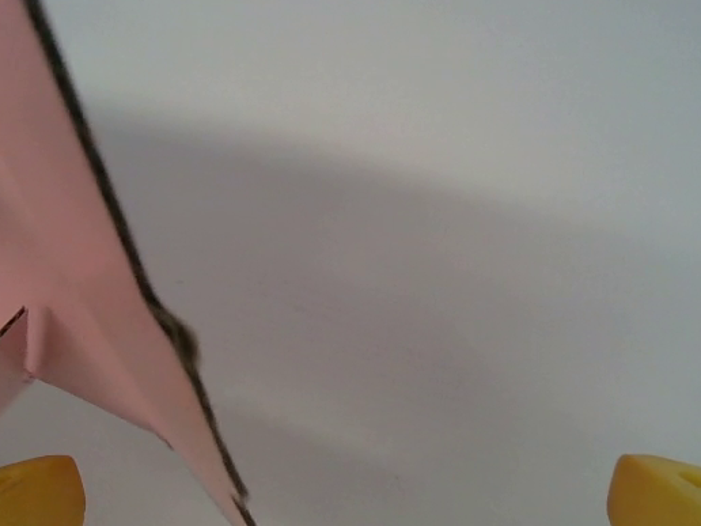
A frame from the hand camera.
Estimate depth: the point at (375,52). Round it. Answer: 0.36 m, roughly.
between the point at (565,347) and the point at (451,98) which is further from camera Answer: That's the point at (451,98).
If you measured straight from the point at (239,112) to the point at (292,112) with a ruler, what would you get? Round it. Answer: Somewhere around 0.03 m.
